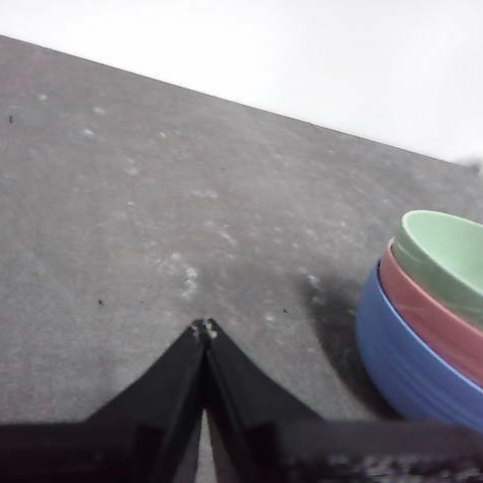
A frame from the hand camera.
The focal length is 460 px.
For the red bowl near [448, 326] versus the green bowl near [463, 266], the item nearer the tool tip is the red bowl.
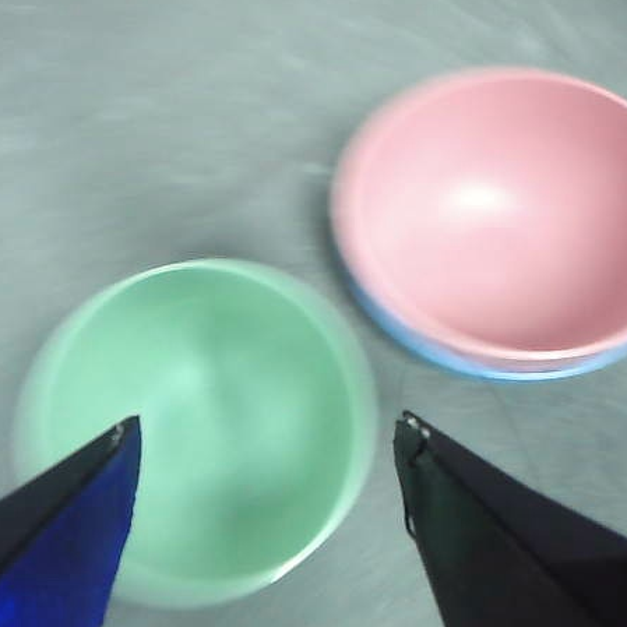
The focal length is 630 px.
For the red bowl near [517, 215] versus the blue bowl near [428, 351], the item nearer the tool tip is the blue bowl.
